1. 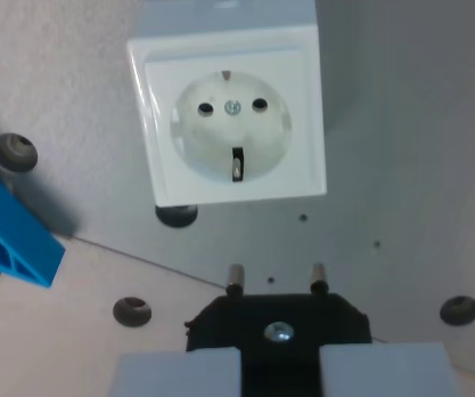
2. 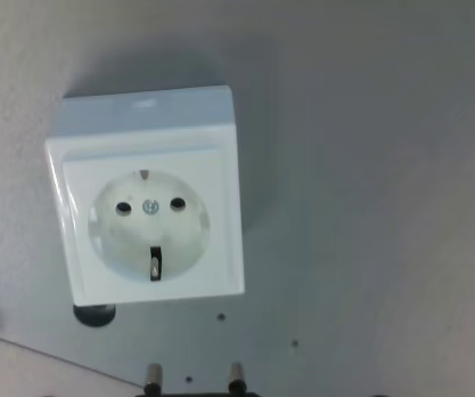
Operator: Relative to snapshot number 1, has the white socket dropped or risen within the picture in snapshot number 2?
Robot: dropped
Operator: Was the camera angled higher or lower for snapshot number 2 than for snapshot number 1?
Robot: higher
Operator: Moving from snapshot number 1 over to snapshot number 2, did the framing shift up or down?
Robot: up
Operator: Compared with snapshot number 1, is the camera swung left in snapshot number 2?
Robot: no
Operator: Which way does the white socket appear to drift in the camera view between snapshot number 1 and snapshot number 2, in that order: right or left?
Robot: left
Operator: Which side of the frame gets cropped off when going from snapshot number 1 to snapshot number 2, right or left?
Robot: left
